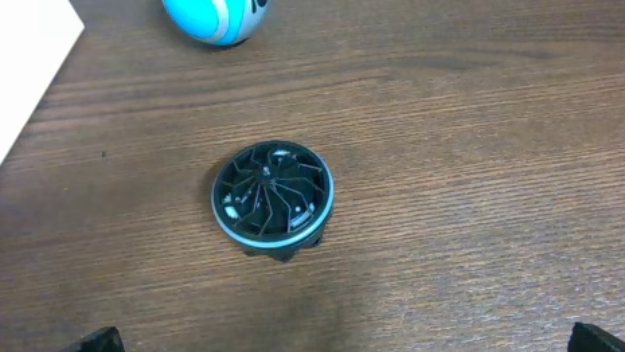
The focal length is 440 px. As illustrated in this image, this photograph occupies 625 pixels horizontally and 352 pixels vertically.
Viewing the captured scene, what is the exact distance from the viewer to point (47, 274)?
19.9cm

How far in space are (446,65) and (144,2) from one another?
202mm

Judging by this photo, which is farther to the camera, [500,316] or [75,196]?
[75,196]

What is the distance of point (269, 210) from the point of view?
182mm

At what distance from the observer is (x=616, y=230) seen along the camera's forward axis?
19.1 cm

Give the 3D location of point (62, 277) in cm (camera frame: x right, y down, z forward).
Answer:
(-11.1, 4.5, 19.8)

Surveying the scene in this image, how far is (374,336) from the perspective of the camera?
17.5 cm

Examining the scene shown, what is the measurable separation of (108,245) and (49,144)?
0.246ft

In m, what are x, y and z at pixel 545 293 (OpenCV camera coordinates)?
(0.099, 0.050, 0.179)

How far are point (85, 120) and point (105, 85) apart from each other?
26 millimetres

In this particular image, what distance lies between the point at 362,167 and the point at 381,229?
35 millimetres

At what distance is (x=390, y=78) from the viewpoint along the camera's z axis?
0.25 metres

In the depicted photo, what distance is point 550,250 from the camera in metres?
0.19

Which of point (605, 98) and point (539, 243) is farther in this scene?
point (605, 98)

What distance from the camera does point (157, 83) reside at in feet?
0.85

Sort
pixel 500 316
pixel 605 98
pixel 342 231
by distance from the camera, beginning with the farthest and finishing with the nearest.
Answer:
pixel 605 98
pixel 342 231
pixel 500 316

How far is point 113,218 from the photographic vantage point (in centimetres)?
21.2

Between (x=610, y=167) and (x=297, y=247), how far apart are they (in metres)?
0.16

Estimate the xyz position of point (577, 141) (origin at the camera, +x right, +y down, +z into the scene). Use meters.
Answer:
(0.137, -0.018, 0.219)

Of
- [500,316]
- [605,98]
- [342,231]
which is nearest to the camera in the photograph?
[500,316]

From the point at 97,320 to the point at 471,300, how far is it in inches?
6.25

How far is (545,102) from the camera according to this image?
0.765 ft
